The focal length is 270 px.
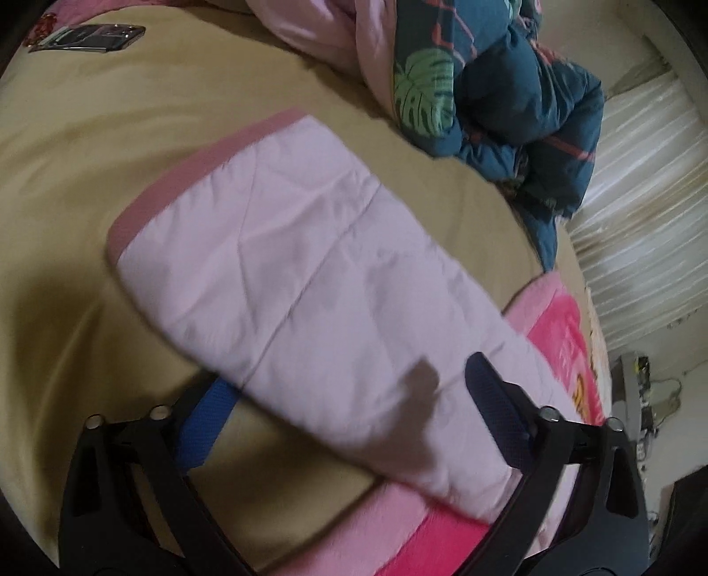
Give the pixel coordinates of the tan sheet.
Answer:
[89,155]

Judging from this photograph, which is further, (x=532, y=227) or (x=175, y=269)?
(x=532, y=227)

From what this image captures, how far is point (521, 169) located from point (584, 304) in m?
0.78

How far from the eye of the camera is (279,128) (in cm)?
13.1

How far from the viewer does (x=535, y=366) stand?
0.20 meters

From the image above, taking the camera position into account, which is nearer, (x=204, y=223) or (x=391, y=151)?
(x=204, y=223)

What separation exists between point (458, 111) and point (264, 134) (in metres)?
0.37

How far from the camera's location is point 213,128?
0.464 feet

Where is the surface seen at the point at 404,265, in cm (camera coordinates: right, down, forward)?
(2.8, -0.9, 14.7)

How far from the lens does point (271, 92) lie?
195 millimetres

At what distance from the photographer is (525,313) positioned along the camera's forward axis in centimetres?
29.9

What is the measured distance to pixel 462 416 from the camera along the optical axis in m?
0.12

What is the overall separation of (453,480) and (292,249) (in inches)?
5.41

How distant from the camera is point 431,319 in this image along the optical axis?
140 mm

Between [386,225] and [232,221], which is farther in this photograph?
[386,225]

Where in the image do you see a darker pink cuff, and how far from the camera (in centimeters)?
(186, 177), 9.5 centimeters

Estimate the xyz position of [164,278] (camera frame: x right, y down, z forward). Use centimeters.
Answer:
(-6.7, -0.1, 8.0)

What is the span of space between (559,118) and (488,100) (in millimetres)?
150

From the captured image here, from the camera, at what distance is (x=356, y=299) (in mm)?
116
